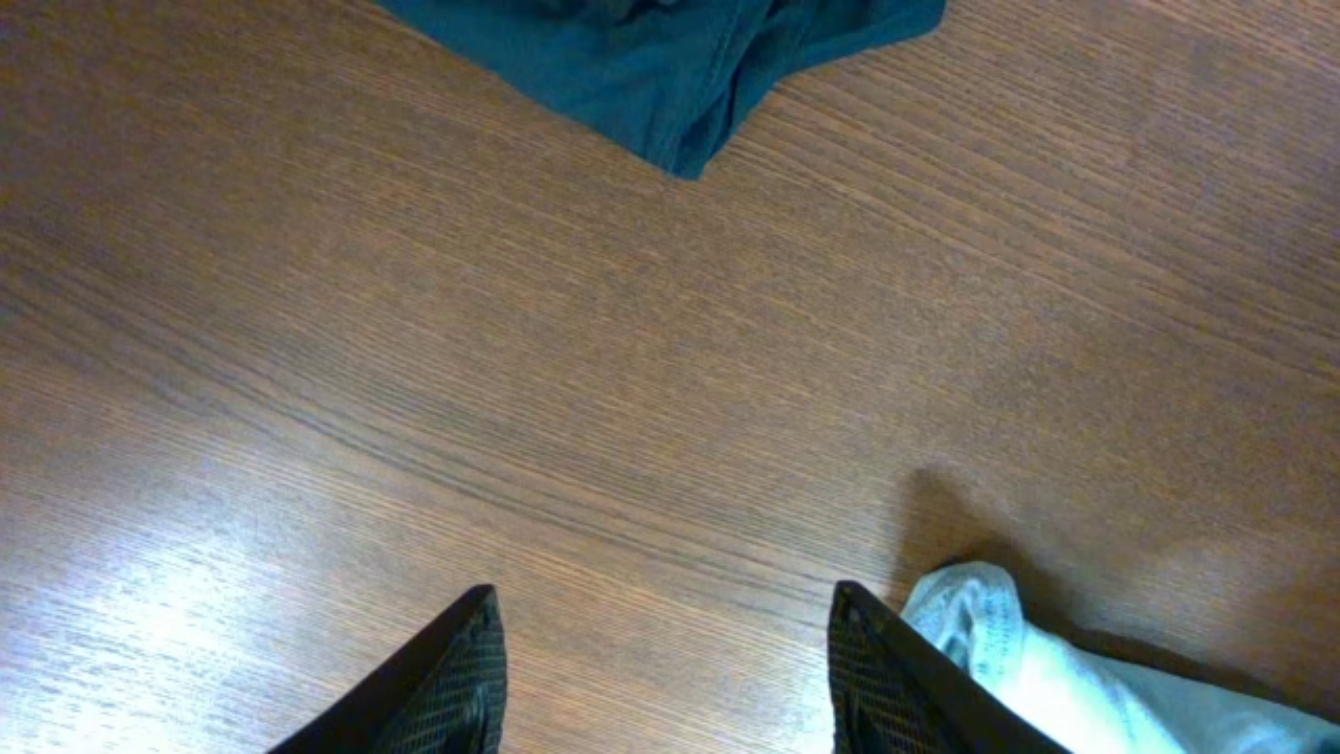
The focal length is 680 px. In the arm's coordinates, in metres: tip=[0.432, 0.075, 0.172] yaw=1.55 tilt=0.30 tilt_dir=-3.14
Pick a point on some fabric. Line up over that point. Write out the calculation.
Fabric: at (654, 70)
Spot straight below the gripper: (673, 392)
Offset right in the image ≈ -0.007 m
Offset up in the image ≈ 0.112 m
Image right, in the arm's axes = (cos(yaw), sin(yaw)) = (cos(1.55), sin(1.55)) = (0.021, 1.000)
Image up, in the arm's axes = (-sin(yaw), cos(yaw)) = (-1.000, 0.021)
Move = offset right * image right + offset up * image up = -0.007 * (0.021, 1.000) + 0.112 * (-1.000, 0.021) = (-0.112, -0.005) m
New position = tip + move = (0.432, 0.075) + (-0.112, -0.005) = (0.320, 0.070) m
Length of the move = sqrt((-0.112)^2 + (-0.005)^2) = 0.112 m
Lined up before moving (within 0.02 m)? 0.112 >= 0.02, so no
